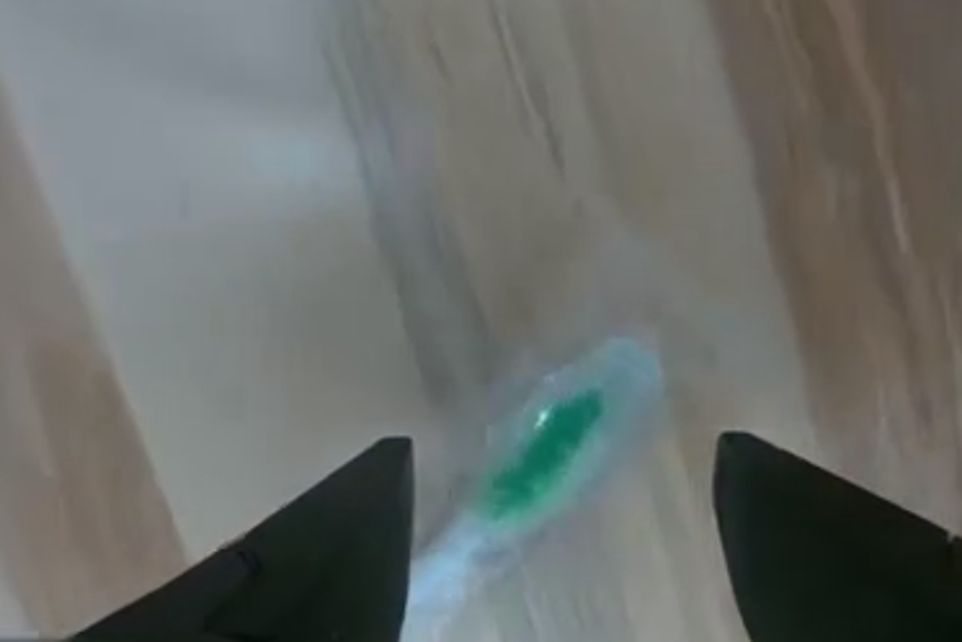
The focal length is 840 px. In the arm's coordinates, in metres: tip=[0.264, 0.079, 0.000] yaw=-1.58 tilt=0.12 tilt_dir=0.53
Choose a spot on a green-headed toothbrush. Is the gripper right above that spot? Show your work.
Green-headed toothbrush: at (545, 447)
Spot straight below the gripper: (573, 428)
Error right in the picture ≈ -0.004 m
Error up in the picture ≈ -0.003 m
Picture right, in the arm's axes = (cos(yaw), sin(yaw)) = (cos(-1.58), sin(-1.58)) = (-0.009, -1.000)
Picture up, in the arm's axes = (-sin(yaw), cos(yaw)) = (1.000, -0.009)
Move = error right × picture right + error up × picture up = -0.004 × (-0.009, -1.000) + (-0.003) × (1.000, -0.009) = (-0.003, 0.004) m
Goal = tip + move = (0.264, 0.079) + (-0.003, 0.004) = (0.261, 0.083) m
Length of the move = √((-0.003)² + 0.004²) = 0.005 m
Lined up (within 0.02 m)? 0.005 < 0.02, so yes
